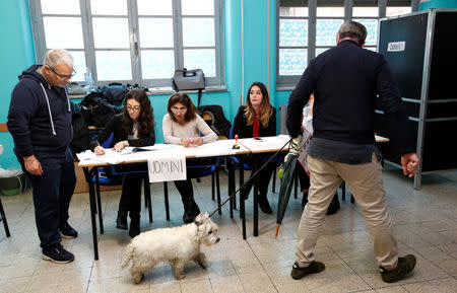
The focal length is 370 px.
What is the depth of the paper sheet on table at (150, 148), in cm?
291.7
